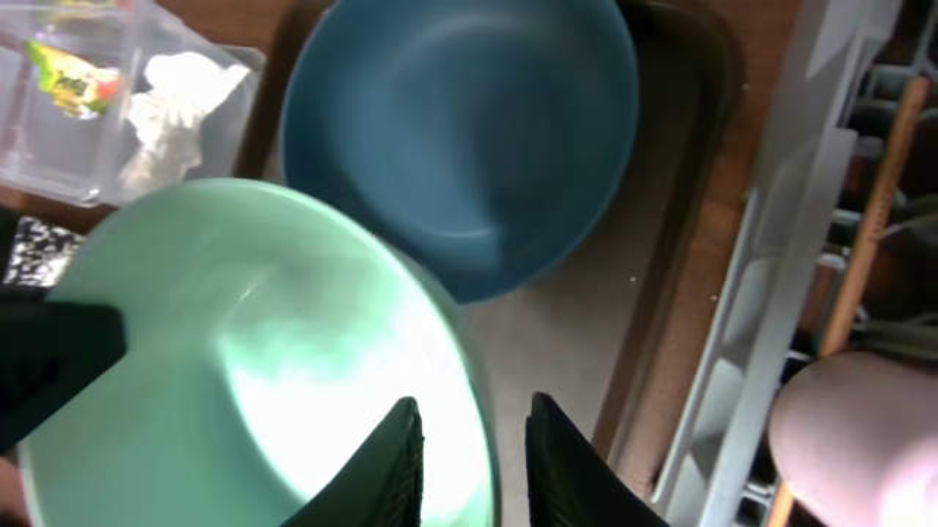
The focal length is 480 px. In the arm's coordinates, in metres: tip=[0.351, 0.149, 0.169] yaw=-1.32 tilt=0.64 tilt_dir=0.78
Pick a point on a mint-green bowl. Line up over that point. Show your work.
Mint-green bowl: at (295, 328)
Going straight down, the gripper lands at: (580, 359)
Error right in the picture ≈ -0.064 m
Error up in the picture ≈ 0.020 m
Picture right, in the arm's axes = (cos(yaw), sin(yaw)) = (cos(-1.32), sin(-1.32)) = (0.248, -0.969)
Picture up, in the arm's axes = (-sin(yaw), cos(yaw)) = (0.969, 0.248)
Move = error right * picture right + error up * picture up = -0.064 * (0.248, -0.969) + 0.020 * (0.969, 0.248) = (0.004, 0.067) m
New position = tip + move = (0.351, 0.149) + (0.004, 0.067) = (0.355, 0.216) m
Distance to move = sqrt(0.004^2 + 0.067^2) = 0.067 m
Lined up before the move (within 0.02 m)? 0.067 >= 0.02, so no
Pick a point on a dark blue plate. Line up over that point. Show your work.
Dark blue plate: at (460, 119)
Going straight down, the gripper lands at: (580, 359)
Error right in the picture ≈ -0.070 m
Error up in the picture ≈ 0.144 m
Picture right, in the arm's axes = (cos(yaw), sin(yaw)) = (cos(-1.32), sin(-1.32)) = (0.248, -0.969)
Picture up, in the arm's axes = (-sin(yaw), cos(yaw)) = (0.969, 0.248)
Move = error right * picture right + error up * picture up = -0.070 * (0.248, -0.969) + 0.144 * (0.969, 0.248) = (0.122, 0.104) m
New position = tip + move = (0.351, 0.149) + (0.122, 0.104) = (0.473, 0.253) m
Distance to move = sqrt(0.122^2 + 0.104^2) = 0.160 m
Lined up before the move (within 0.02 m)? 0.160 >= 0.02, so no
